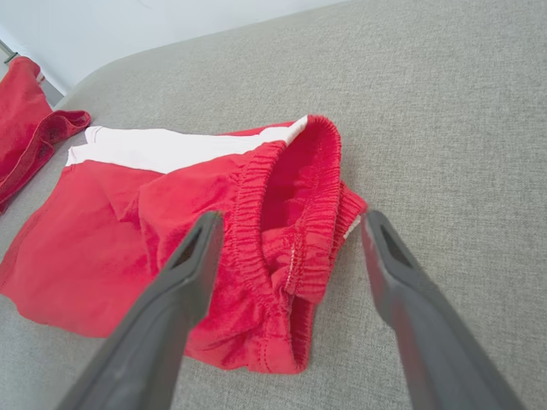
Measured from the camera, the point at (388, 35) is 27.2 centimetres away.
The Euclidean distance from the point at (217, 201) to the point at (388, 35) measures 20.3 centimetres.
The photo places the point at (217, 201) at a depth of 18.9 centimetres.
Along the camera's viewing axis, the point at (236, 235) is 16.1 centimetres out.
